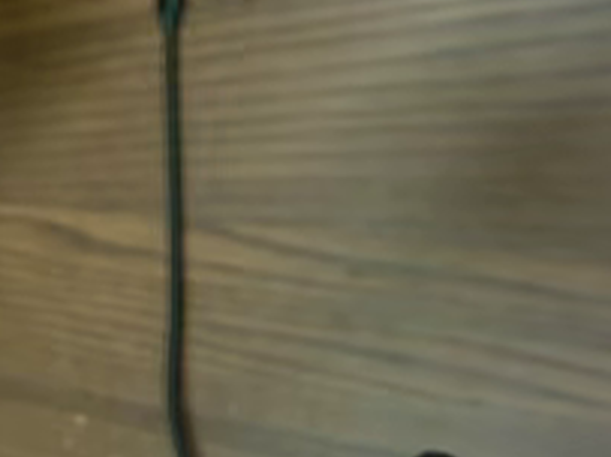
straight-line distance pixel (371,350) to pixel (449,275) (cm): 3.7
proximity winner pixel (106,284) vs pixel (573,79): pixel (573,79)
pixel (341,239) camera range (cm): 34.9
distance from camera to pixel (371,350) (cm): 35.3
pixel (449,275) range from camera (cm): 34.3
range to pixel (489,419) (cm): 34.7
